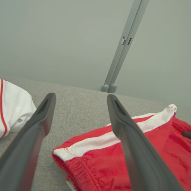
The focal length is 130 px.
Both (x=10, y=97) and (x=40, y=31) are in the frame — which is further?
(x=40, y=31)

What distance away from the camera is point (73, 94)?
34.0 centimetres

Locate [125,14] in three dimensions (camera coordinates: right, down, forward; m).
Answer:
(0.126, -0.336, 0.542)

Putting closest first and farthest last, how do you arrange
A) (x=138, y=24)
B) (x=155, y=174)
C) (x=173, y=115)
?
(x=155, y=174)
(x=173, y=115)
(x=138, y=24)

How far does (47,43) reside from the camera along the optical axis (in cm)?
54.1

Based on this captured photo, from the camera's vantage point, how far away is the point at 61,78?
2.129ft

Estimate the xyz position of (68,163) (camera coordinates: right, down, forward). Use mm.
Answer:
(-31, 79, 149)

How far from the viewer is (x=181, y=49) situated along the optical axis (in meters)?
0.702

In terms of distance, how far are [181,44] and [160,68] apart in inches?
5.71

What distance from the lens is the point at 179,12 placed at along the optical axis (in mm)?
591

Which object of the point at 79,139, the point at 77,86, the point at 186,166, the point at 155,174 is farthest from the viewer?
the point at 77,86

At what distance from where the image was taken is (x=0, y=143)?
171mm

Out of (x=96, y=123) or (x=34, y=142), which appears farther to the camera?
(x=96, y=123)

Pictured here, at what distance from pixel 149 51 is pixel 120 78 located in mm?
191

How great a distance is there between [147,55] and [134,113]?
450 millimetres

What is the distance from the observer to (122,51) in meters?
0.644

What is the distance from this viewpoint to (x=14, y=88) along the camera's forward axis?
21.9 centimetres

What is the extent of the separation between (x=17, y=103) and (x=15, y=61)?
1.515 ft

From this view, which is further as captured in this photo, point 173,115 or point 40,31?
point 40,31

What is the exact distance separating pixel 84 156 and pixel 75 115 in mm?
108

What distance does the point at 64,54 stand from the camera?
58.4cm

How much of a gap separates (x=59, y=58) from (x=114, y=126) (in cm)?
57.0

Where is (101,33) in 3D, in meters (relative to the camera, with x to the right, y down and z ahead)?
(0.027, -0.273, 0.565)
